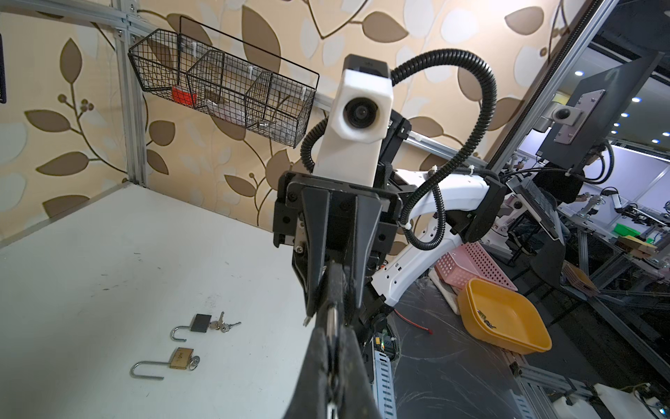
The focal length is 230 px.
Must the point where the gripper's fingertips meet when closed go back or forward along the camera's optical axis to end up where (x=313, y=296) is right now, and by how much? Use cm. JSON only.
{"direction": "forward", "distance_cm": 2.6}

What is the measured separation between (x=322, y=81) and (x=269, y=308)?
0.551 m

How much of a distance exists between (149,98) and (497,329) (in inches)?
48.39

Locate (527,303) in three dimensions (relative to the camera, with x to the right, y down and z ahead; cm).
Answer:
(61.3, 27.8, 73.9)

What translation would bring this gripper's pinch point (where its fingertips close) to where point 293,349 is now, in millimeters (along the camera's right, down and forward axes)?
(-86, 226, 399)

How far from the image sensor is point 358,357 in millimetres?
77

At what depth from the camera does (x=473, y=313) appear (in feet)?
2.198

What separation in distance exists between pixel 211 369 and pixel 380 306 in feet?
1.072

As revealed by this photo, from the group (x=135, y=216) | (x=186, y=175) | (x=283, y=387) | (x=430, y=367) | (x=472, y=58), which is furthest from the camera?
(x=186, y=175)

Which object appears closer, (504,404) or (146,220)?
(504,404)

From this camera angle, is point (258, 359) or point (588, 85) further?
point (588, 85)

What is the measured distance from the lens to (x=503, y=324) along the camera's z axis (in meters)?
0.740

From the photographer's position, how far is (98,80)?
578 mm

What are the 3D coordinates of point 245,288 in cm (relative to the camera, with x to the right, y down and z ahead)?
(-21.8, 18.0, 56.8)

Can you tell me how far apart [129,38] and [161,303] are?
0.613 m

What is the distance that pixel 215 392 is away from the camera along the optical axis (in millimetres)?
393

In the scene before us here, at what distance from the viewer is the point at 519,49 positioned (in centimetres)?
55.3

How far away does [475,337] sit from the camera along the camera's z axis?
687 mm

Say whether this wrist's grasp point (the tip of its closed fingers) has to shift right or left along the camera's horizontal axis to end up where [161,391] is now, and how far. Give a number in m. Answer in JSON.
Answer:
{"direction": "left", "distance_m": 0.276}

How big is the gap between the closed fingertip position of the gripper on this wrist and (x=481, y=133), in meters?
0.173

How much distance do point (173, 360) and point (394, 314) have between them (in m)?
0.514

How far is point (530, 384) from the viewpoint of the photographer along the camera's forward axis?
621 mm

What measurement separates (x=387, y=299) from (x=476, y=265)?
718 mm

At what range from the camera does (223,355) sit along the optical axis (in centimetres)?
44.1

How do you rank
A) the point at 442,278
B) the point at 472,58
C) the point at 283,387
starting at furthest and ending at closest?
the point at 442,278
the point at 283,387
the point at 472,58

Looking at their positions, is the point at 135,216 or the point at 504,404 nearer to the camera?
the point at 504,404

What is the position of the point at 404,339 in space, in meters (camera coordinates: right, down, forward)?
(0.182, 0.314, 0.604)
